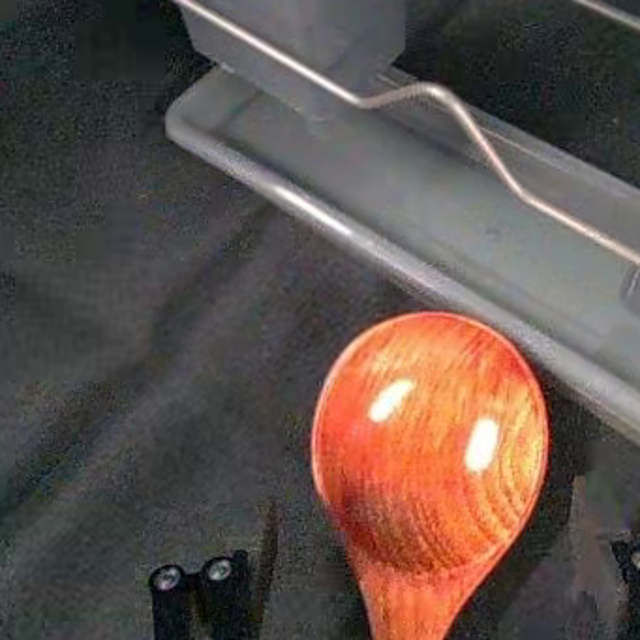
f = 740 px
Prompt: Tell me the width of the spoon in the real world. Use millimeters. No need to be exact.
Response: 58 millimeters

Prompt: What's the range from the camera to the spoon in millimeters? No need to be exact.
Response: 195 millimeters

